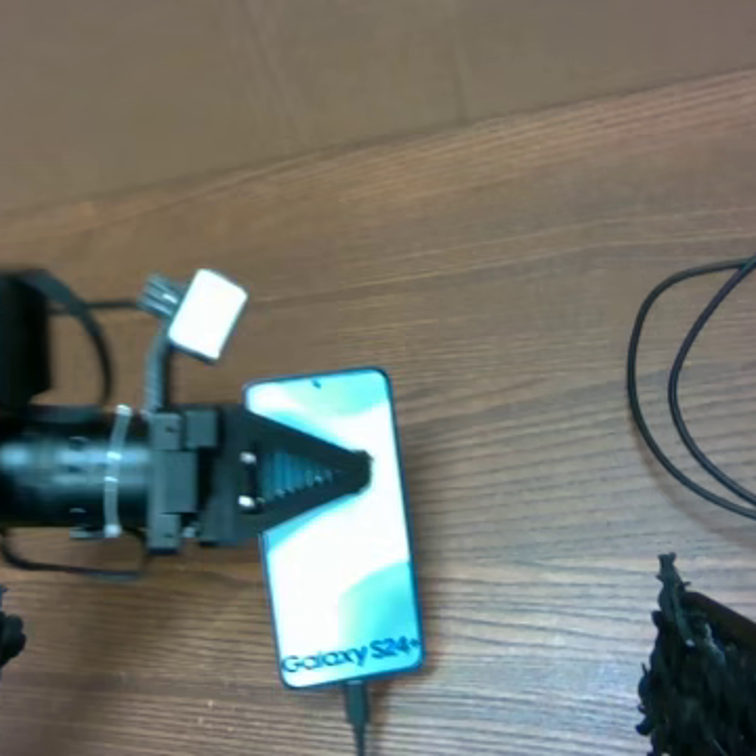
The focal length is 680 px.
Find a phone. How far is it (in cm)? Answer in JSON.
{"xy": [341, 576], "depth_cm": 34.7}
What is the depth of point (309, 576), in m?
0.346
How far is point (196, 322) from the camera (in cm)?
32.4
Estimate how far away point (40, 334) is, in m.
0.311
